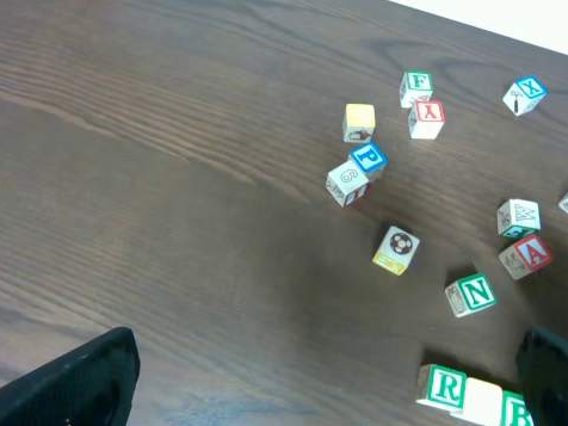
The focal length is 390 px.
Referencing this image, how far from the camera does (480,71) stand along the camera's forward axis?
1.580 ft

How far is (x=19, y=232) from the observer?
39.0 centimetres

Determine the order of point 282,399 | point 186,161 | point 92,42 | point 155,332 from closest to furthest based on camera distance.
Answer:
point 282,399, point 155,332, point 186,161, point 92,42

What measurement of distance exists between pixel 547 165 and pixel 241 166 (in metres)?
0.350

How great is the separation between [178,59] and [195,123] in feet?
0.337

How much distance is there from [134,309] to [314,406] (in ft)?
0.582

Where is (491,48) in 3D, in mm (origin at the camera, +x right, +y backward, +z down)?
(283, -500, -226)

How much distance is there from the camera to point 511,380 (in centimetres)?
32.2

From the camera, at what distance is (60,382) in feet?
0.247

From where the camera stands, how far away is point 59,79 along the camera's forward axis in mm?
473

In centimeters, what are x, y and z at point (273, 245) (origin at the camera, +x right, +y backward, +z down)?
(-0.9, -38.0, 3.1)

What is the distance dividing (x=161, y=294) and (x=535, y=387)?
328 millimetres

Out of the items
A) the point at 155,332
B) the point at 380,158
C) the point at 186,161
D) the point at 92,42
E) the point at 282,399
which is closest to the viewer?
the point at 282,399

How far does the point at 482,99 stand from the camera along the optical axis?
46.2cm

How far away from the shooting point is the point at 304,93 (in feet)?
1.523

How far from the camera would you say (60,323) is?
0.352m

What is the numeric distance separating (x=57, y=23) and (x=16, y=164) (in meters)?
0.208

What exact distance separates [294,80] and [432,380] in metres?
0.359

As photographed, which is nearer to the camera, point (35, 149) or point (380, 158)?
point (380, 158)

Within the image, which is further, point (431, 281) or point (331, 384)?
point (431, 281)

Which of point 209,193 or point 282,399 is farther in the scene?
point 209,193

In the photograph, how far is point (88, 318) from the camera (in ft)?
1.162

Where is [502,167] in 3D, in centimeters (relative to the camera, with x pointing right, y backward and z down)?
(25.0, -41.8, -5.2)
